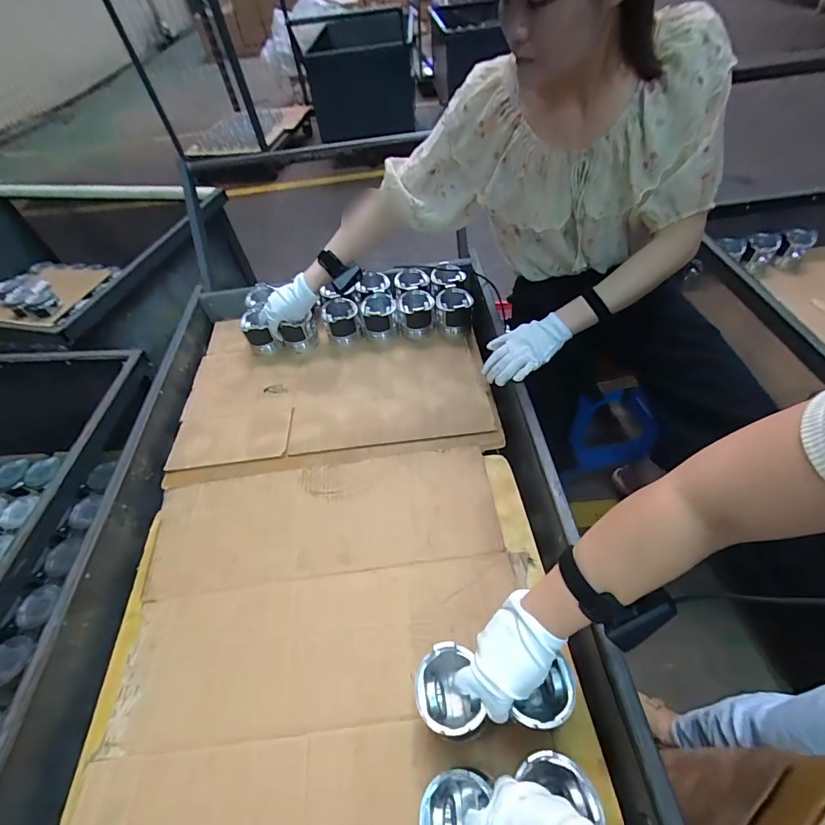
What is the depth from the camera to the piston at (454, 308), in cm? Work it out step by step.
Edge pixels: (454, 286), (454, 336)
Actual span across the view ≈ 12.0 cm
Span in the image = 336 − 286 = 50 px
Focal length ≈ 410 px
Distance = focal length × actual span ÷ span in the image = 410 × 12.0 ÷ 50 = 98.4 cm
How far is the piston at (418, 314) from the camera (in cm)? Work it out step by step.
Edge pixels: (415, 289), (415, 340)
Actual span across the view ≈ 12.2 cm
Span in the image = 340 − 289 = 51 px
Distance = focal length × actual span ÷ span in the image = 410 × 12.2 ÷ 51 = 98.1 cm
